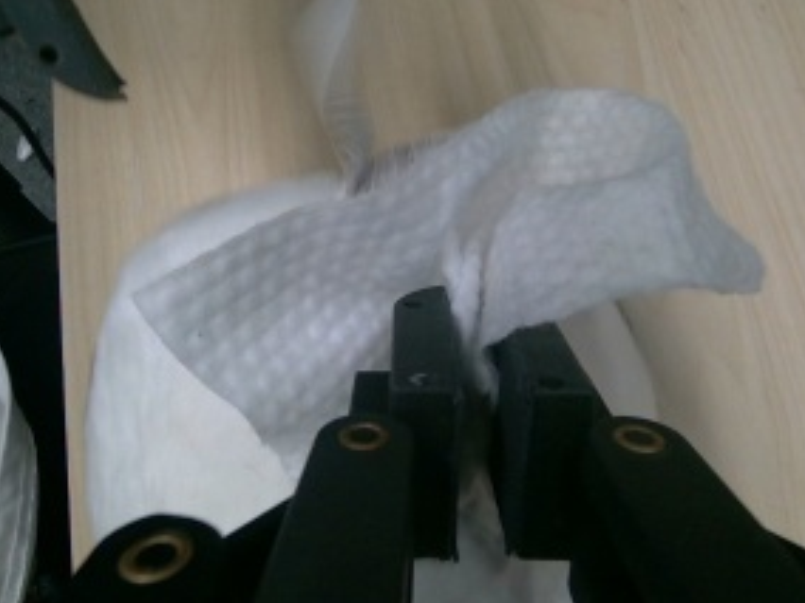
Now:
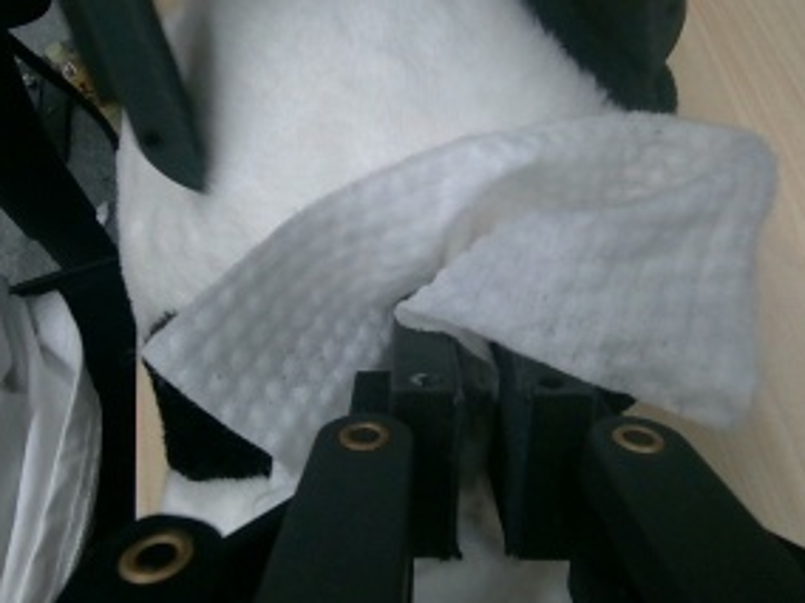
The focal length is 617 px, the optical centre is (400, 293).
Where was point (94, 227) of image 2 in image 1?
[16, 203]
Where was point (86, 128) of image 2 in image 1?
[2, 40]
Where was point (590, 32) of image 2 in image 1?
moved
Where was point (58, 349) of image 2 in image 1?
out of view
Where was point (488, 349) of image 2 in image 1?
moved
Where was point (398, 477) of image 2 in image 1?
on the gripper
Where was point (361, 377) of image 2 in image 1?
on the gripper
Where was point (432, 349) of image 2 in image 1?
on the gripper
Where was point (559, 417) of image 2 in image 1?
on the gripper
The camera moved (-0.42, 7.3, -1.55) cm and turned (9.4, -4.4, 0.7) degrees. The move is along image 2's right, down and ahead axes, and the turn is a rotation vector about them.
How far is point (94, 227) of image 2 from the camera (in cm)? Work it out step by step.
Match in image 1: (16, 203)
Lens distortion: small
Corrected for the turn = (16, 203) rotated by (-9.4, 4.4, -0.7) degrees = (82, 311)
Shift in y = 311 − 227 = 84 px
Pixels from centre = 311 − 293 = 18 px
Depth = (focal length × move down − pixels from centre × move ahead) / shift = (617 × 7.3 − 18 × (-1.55)) / 84 = (4504.1 − (-27.9)) / 84 = 4532 / 84 = 54.0 cm
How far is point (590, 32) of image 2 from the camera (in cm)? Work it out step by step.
Match in image 1: it moved, so can't triangulate
Depth ≈ 13.9 cm
